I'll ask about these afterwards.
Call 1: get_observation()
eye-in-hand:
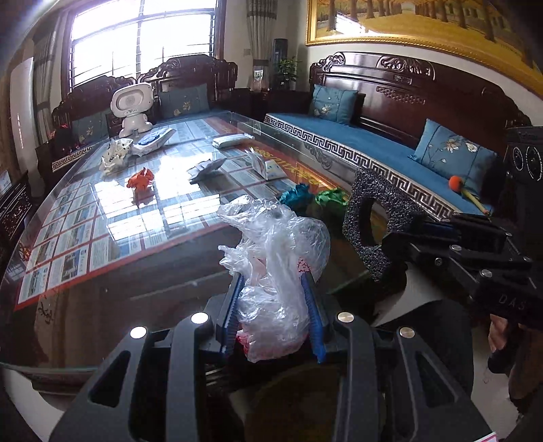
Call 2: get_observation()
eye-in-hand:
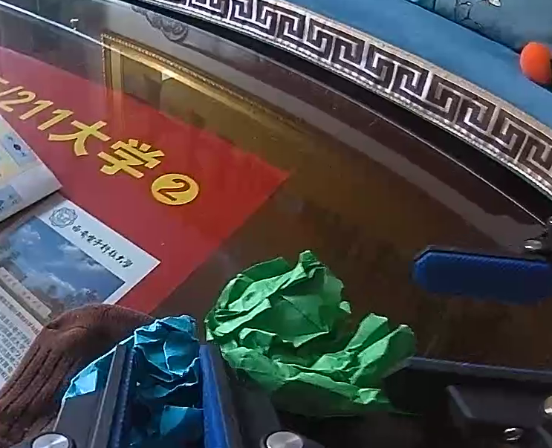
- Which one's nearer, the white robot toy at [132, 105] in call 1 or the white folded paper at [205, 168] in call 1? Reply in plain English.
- the white folded paper
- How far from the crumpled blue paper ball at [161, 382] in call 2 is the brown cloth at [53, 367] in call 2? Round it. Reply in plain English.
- Approximately 5 cm.
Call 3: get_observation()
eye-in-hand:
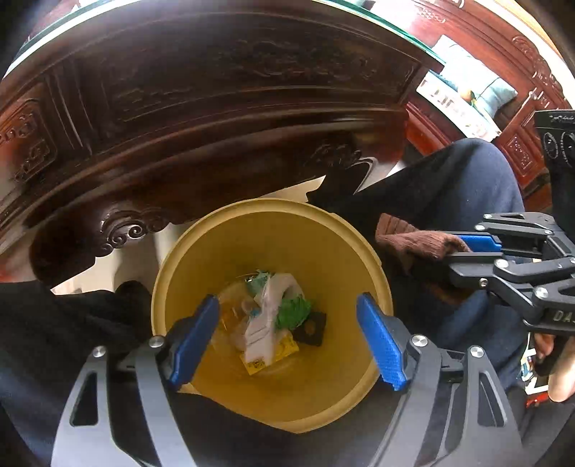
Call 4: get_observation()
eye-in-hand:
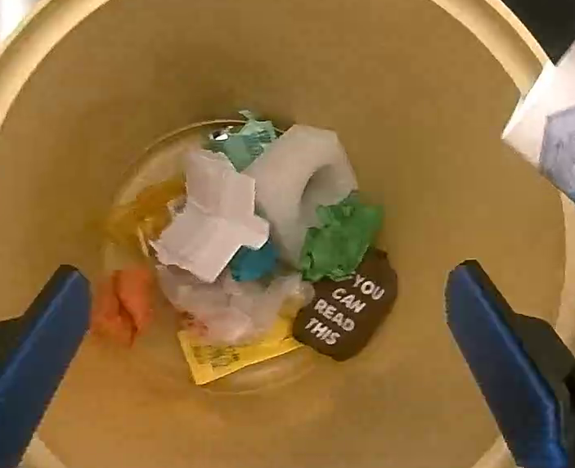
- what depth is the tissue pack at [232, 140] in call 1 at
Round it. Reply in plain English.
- It's roughly 61 cm from the lens.
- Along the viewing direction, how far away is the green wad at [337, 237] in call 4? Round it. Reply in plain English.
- Roughly 39 cm from the viewpoint.
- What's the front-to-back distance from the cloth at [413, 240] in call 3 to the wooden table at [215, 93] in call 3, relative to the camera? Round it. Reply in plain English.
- Looks like 6 cm.
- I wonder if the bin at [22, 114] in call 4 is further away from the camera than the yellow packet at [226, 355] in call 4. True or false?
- false
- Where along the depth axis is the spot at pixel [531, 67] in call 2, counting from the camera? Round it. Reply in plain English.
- The camera is 73 cm from the spot at pixel [531, 67] in call 2.
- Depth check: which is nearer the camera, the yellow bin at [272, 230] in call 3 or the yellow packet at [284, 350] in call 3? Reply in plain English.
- the yellow bin
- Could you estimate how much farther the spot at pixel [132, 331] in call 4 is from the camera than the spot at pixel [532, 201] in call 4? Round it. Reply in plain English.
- It's 12 cm deeper.
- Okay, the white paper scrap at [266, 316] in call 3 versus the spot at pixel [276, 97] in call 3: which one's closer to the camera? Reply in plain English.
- The spot at pixel [276, 97] in call 3 is closer to the camera.
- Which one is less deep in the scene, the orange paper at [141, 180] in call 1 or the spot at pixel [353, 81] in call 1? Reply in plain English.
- The orange paper at [141, 180] in call 1 is closest.
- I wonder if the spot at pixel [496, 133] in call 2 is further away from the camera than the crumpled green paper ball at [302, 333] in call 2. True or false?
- true
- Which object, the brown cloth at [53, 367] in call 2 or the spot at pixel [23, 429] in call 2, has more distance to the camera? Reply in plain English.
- The brown cloth at [53, 367] in call 2 lies farther out.
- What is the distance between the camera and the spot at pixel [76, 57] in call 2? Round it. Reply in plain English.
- Around 33 cm.
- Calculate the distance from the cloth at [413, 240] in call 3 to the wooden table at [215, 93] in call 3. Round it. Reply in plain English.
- It comes to 19 cm.
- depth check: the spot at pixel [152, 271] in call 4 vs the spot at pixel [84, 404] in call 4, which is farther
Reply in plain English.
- I think the spot at pixel [152, 271] in call 4.
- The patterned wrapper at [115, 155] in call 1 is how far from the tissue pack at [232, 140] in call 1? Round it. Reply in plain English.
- Close to 39 cm.
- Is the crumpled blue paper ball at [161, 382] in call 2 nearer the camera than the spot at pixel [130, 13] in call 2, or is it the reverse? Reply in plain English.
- The crumpled blue paper ball at [161, 382] in call 2 is closest.
